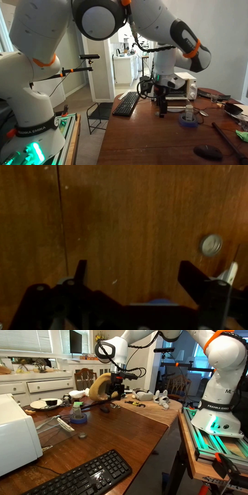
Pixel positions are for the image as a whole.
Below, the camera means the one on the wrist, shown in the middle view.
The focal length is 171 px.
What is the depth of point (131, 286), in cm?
34.6
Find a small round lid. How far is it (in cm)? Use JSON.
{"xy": [211, 245], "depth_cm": 34.6}
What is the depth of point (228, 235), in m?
0.35
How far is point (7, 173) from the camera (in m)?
0.25
